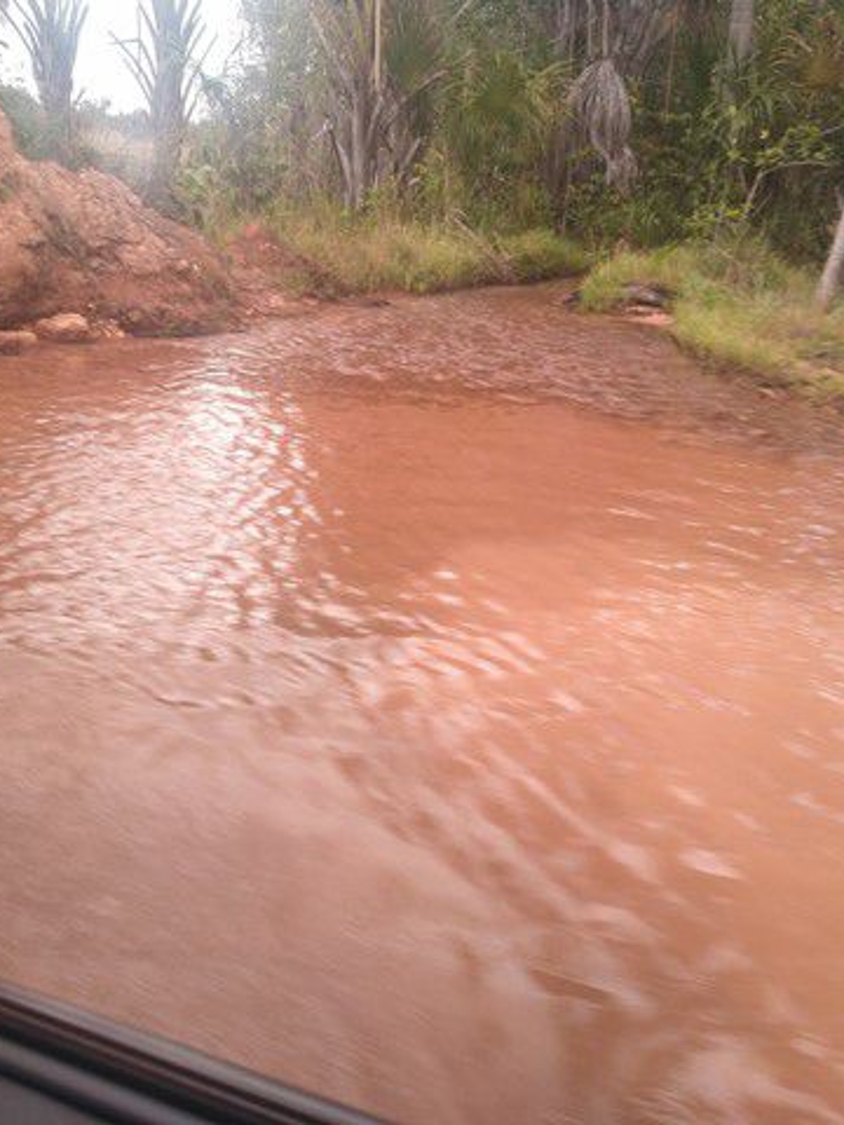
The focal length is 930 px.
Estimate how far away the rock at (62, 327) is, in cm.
539.1
